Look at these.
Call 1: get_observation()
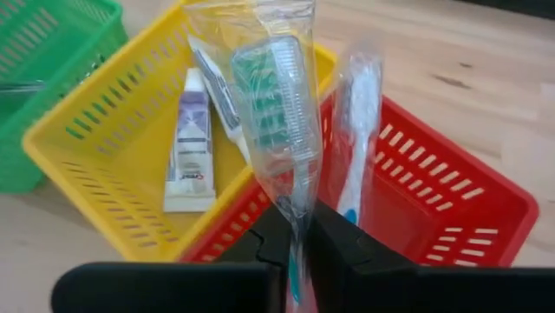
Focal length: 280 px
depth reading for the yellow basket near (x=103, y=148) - 19.0 centimetres
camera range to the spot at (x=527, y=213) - 13.2 centimetres
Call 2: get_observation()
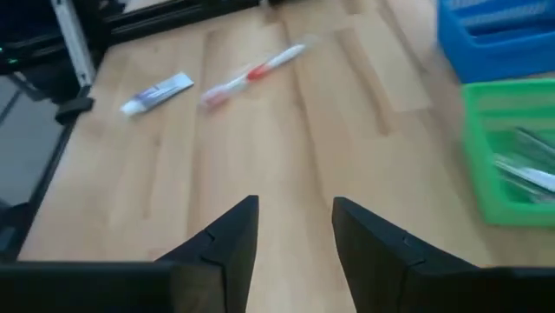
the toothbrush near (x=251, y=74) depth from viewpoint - 37.5 centimetres
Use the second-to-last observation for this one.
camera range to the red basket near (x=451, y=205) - 16.6 centimetres
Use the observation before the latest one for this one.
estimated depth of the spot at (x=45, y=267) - 18.9 centimetres
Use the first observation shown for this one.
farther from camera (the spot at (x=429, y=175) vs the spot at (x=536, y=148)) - the spot at (x=536, y=148)
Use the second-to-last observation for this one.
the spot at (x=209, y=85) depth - 19.4 centimetres
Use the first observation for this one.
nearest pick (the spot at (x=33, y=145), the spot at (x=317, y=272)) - the spot at (x=317, y=272)
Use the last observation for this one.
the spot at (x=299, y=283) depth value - 22.7 centimetres
